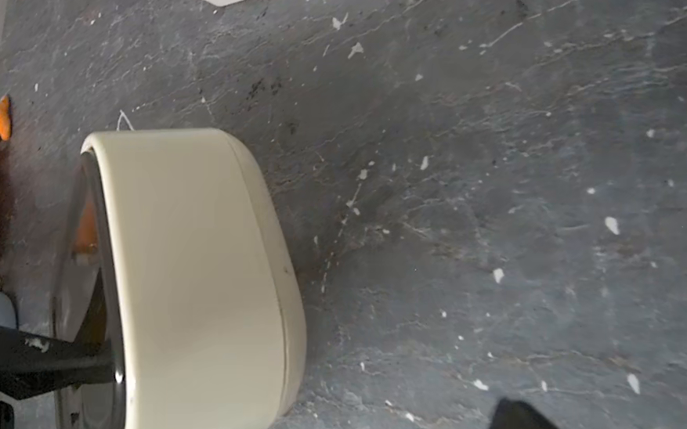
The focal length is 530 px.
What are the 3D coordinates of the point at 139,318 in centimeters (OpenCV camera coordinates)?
(-6.7, 3.1, 16.7)

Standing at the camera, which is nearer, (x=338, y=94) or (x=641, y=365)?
(x=641, y=365)

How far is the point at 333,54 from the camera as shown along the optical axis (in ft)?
1.07

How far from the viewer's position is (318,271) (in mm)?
326

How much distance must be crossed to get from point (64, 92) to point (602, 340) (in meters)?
0.52

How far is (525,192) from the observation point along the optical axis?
10.50 inches

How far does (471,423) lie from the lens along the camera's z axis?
276 mm

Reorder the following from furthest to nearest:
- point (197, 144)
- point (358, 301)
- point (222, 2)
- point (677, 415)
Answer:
point (222, 2), point (358, 301), point (677, 415), point (197, 144)

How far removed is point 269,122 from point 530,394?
0.20 metres

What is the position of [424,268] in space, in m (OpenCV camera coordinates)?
(0.038, 0.023, 0.291)

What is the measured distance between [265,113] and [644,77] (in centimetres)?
21.0

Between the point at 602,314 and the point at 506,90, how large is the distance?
9.9 centimetres

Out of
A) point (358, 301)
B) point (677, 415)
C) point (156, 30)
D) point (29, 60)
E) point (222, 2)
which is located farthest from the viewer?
point (29, 60)

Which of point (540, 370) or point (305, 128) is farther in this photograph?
point (305, 128)

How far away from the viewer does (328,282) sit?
1.053ft

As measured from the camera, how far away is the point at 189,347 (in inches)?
6.98

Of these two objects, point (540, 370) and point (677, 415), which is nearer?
point (677, 415)

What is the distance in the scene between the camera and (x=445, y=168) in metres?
0.29

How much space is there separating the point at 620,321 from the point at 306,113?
188mm

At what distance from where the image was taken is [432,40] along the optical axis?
0.29 m

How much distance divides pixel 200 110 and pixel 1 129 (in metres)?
0.36

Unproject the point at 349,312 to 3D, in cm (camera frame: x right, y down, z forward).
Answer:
(0.0, 4.9, 31.3)

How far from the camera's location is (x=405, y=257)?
29.7 centimetres
